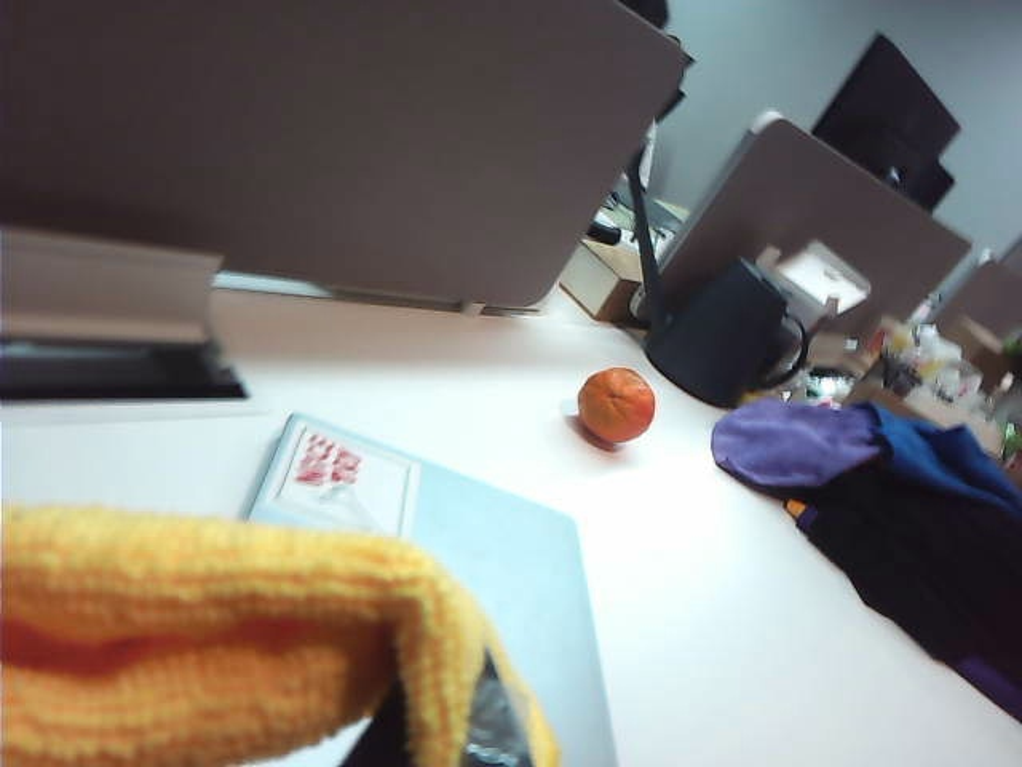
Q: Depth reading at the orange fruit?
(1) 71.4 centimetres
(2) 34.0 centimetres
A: (1) 71.4 centimetres
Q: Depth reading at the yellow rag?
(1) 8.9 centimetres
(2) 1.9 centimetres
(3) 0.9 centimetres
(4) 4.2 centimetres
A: (1) 8.9 centimetres
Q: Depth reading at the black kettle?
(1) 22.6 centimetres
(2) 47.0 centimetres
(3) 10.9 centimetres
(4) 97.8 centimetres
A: (4) 97.8 centimetres
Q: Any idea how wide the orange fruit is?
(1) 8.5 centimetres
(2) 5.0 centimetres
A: (1) 8.5 centimetres
